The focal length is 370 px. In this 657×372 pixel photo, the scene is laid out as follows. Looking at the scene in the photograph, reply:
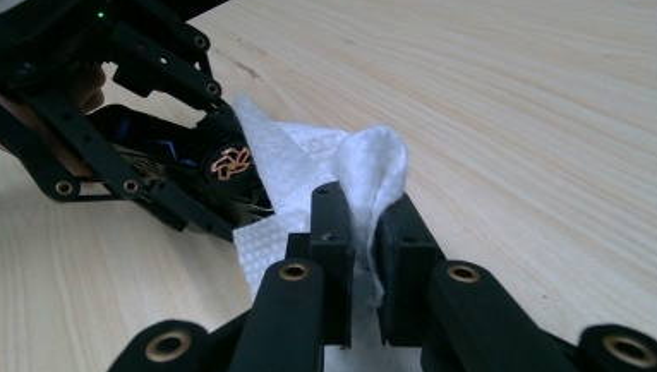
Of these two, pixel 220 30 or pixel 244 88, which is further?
pixel 220 30

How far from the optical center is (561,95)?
0.22 metres

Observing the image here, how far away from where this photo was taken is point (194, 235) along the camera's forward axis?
208 mm

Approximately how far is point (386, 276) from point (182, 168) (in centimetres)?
11.2

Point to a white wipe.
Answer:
(325, 163)

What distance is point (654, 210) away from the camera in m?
0.16

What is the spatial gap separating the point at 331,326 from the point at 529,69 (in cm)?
23.6

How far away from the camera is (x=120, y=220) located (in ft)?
0.75

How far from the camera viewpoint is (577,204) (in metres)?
0.17

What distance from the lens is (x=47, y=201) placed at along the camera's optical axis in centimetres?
25.9

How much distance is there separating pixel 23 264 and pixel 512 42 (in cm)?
35.5

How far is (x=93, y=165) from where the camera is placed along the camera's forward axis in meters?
0.14

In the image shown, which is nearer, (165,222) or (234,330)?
(234,330)

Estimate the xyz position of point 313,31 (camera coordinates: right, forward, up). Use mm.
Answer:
(-15, 349, 145)

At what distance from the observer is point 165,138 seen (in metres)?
0.17

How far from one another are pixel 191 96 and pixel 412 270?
0.14 m

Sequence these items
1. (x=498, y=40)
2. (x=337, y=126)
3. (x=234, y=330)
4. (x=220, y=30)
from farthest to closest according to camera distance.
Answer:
(x=220, y=30)
(x=498, y=40)
(x=337, y=126)
(x=234, y=330)

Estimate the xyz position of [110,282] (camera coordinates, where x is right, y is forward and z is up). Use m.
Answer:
(-0.118, 0.198, -0.052)
